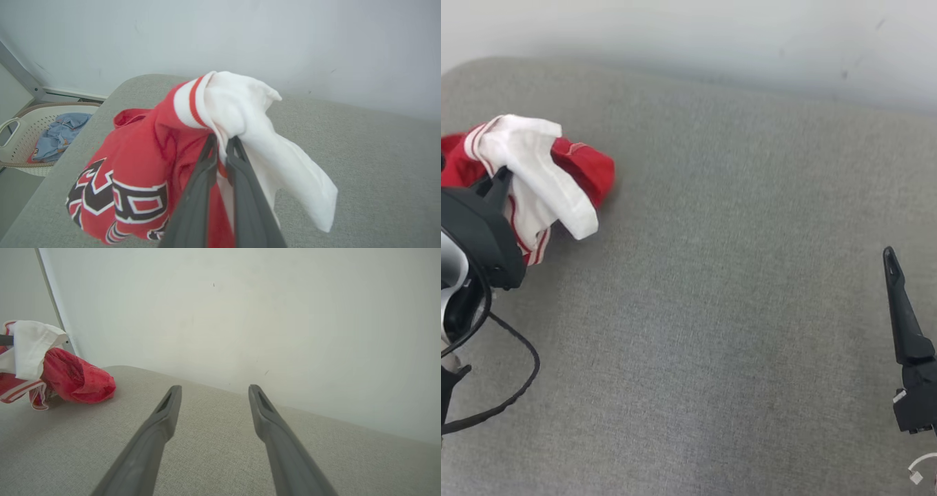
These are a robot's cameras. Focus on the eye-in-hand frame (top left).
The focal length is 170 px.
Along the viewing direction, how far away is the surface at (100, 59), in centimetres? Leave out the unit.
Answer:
54.8
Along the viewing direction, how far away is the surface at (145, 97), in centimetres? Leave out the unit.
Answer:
35.1
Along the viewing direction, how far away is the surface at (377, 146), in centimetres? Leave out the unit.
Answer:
29.2
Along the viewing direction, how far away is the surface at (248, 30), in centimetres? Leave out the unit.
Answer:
42.3
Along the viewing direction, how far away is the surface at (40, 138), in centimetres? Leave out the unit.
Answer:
52.3
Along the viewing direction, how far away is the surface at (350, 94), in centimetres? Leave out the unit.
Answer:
51.6
